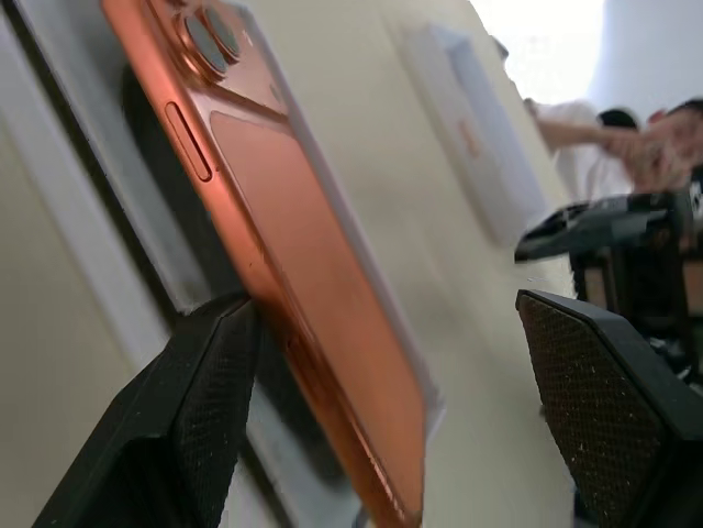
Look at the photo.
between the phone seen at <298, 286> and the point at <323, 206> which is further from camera The point at <323, 206>.
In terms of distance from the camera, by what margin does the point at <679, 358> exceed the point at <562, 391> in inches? 3.3 inches.
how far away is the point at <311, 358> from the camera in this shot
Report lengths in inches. 3.7 inches.
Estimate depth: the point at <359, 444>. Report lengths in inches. 3.8 inches.
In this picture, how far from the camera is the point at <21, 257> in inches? 3.7 inches.
